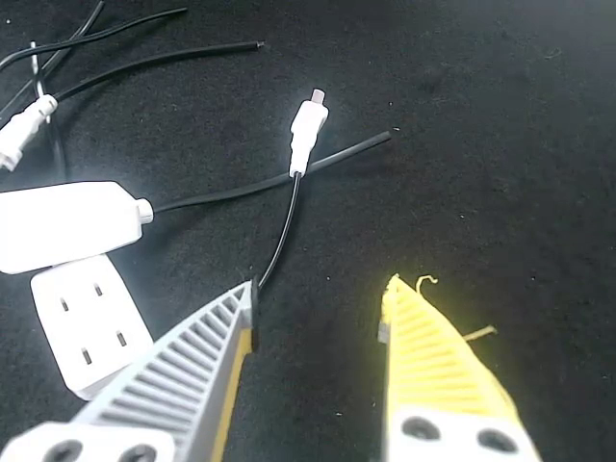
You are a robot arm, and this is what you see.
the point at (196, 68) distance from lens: 0.26 m
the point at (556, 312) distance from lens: 0.21 m
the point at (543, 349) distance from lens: 0.20 m
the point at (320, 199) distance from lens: 0.22 m
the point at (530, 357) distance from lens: 0.20 m
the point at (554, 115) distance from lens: 0.29 m
